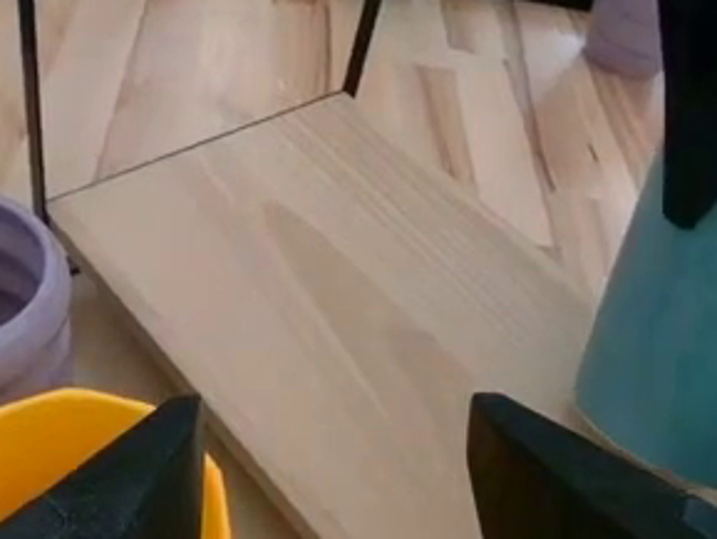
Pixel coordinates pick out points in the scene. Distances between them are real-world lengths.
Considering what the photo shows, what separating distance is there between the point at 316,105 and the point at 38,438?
0.276 m

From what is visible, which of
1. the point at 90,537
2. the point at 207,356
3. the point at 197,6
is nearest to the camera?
the point at 90,537

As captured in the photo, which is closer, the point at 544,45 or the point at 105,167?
the point at 105,167

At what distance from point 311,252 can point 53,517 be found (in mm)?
320

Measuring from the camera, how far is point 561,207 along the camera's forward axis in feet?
1.737

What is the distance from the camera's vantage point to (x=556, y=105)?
61.4 centimetres

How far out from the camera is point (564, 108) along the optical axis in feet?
2.020

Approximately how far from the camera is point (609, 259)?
50.3 cm

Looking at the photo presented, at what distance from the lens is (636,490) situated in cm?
7.8

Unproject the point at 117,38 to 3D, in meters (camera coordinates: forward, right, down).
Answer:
(0.548, -0.169, -0.161)

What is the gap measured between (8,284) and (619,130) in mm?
468

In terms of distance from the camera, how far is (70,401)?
240 mm

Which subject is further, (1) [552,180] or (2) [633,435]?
(1) [552,180]

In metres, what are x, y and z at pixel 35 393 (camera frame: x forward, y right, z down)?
(0.262, -0.110, 0.042)

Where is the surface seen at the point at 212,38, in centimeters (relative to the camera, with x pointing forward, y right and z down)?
(57.5, -10.7, -16.7)

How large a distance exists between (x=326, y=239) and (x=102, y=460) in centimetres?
31.4

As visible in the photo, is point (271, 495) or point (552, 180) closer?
point (271, 495)

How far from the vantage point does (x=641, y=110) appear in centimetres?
64.0

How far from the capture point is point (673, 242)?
0.291 metres

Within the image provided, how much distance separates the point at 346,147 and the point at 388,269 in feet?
0.291

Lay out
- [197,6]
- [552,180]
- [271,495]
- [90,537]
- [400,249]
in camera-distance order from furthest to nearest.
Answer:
[197,6] → [552,180] → [400,249] → [271,495] → [90,537]

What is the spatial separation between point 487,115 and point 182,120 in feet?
0.716

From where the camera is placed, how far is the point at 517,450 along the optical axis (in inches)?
3.54
